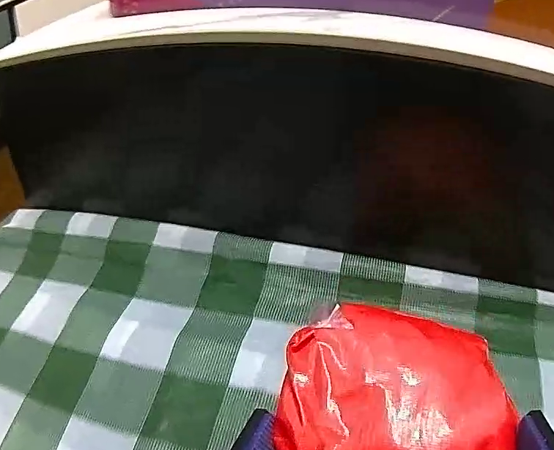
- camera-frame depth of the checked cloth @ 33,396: 0.154 metres
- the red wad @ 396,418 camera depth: 0.101 metres
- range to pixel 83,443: 0.138 metres
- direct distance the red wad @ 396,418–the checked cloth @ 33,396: 0.142 metres
